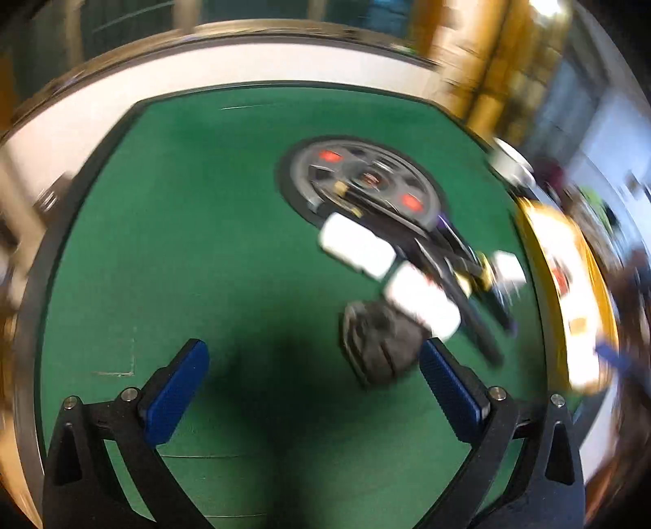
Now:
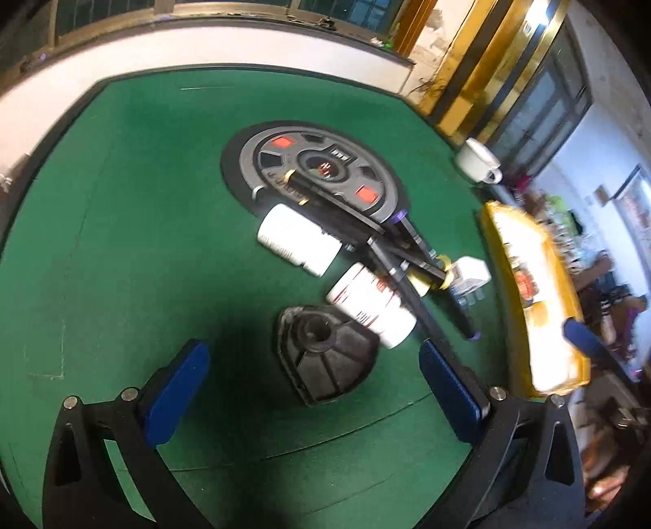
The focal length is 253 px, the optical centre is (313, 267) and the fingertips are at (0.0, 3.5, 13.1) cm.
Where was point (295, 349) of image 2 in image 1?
[360, 341]
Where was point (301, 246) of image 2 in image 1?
[358, 251]
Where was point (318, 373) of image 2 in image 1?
[379, 362]
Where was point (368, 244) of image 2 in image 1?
[417, 247]
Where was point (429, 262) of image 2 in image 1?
[471, 263]
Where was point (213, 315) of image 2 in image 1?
[281, 315]
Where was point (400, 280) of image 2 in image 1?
[448, 281]
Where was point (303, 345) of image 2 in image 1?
[367, 337]
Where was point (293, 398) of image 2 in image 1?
[354, 385]
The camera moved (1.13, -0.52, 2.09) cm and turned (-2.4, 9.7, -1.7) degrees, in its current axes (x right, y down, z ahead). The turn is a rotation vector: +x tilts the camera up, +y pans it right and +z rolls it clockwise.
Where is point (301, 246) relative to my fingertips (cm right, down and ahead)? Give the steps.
Match in image 1: (358, 251)
Lens distortion: too large to triangulate
Depth by eye ≈ 18.0 cm
Right of the camera = (x − centre x) × depth ÷ focal length = (301 − 313) × 18.0 ÷ 253 = -0.9 cm
Down from the camera = (y − centre y) × depth ÷ focal length = (246 − 267) × 18.0 ÷ 253 = -1.5 cm
From the fingertips = (right, down, depth) − fingertips = (-0.9, -1.5, 18.0) − (0.0, 3.5, 13.1) = (-0.9, -5.0, 4.9) cm
Between the fingers? no
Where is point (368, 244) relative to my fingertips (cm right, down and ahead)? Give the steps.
Match in image 1: (417, 247)
Lens distortion: small
With the camera's turn undone = (417, 247) rotated by (2.4, -9.7, 1.7) degrees = (371, 240)
Disparity in y = 240 − 244 = -4 px, too small to triangulate
Depth by eye ≈ 17.7 cm
Right of the camera ≈ 4.0 cm
Down from the camera ≈ -1.7 cm
From the fingertips = (right, down, depth) − fingertips = (4.0, -1.7, 17.7) − (0.0, 3.5, 13.1) = (4.0, -5.2, 4.6) cm
Between the fingers? no
